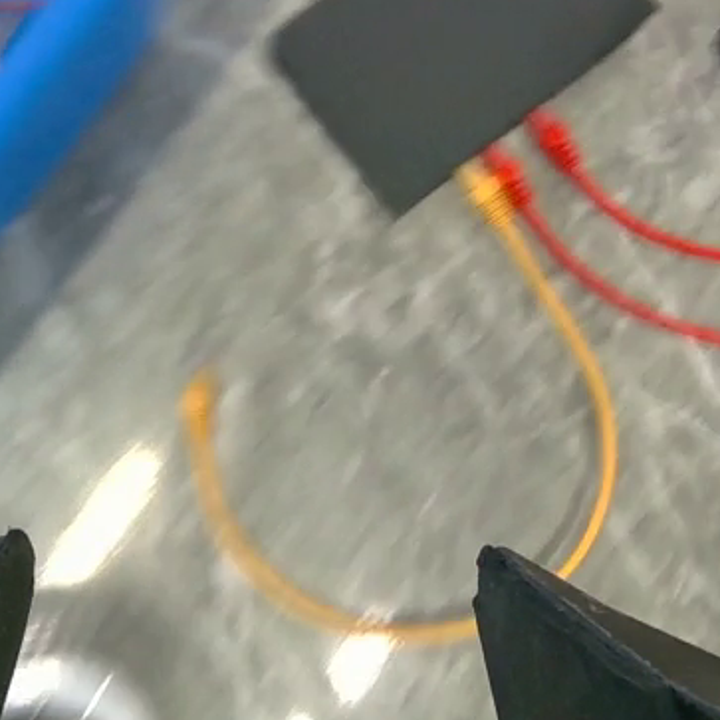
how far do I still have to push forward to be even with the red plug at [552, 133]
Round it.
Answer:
About 28 cm along the axis.
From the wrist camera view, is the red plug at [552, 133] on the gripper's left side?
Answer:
no
